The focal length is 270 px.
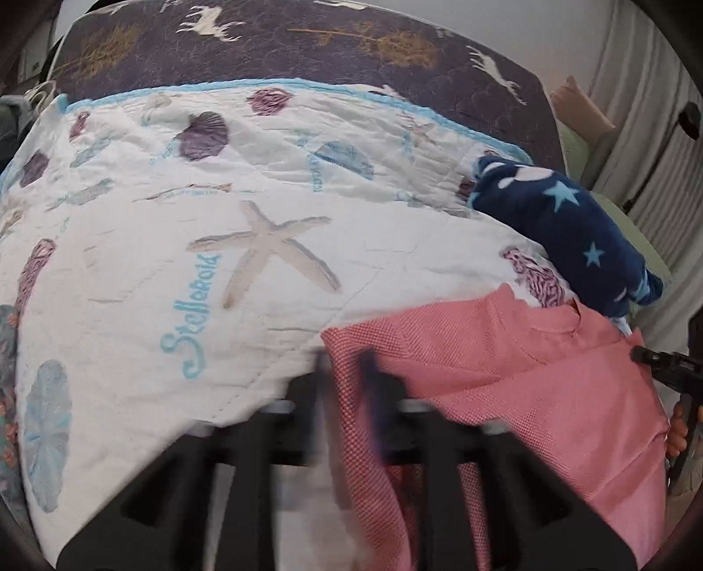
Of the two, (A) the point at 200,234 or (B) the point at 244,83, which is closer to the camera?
(A) the point at 200,234

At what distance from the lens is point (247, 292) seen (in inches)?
5.94

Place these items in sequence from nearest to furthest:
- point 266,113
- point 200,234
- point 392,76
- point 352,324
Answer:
1. point 352,324
2. point 200,234
3. point 266,113
4. point 392,76

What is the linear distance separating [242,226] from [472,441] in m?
0.19

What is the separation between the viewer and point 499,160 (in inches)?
15.01

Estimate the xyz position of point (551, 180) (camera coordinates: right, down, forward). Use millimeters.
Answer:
(278, -145, 271)

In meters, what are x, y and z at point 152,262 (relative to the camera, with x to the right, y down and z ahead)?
(-0.137, -0.017, 0.153)

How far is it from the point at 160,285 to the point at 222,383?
0.08m

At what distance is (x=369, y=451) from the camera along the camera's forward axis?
0.09 metres

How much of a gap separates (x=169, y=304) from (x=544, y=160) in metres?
1.04

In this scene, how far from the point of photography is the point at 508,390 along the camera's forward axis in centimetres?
12.4

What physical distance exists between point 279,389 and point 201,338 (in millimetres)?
50

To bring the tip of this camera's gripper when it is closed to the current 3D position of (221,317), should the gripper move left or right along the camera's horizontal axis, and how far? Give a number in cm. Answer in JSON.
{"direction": "left", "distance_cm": 6.9}

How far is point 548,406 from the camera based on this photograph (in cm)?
12.2

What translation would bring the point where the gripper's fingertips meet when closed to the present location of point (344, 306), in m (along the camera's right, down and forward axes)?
(-0.002, -0.023, 0.028)

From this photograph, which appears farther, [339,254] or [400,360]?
[339,254]

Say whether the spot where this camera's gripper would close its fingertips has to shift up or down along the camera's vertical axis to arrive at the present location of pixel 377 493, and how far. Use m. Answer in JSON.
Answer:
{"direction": "down", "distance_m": 0.045}

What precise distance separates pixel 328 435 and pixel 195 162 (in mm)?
441

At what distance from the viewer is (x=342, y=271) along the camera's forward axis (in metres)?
0.18

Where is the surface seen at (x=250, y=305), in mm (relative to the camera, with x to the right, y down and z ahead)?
(-55, 11, 145)

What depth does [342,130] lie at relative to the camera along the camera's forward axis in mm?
436

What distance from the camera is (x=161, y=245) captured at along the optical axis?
6.49 inches

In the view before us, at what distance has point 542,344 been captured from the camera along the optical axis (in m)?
0.16

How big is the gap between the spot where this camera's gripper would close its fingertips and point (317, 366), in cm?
1.6

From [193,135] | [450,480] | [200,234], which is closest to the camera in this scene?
[450,480]

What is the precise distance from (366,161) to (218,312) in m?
0.39

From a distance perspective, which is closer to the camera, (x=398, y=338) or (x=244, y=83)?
(x=398, y=338)
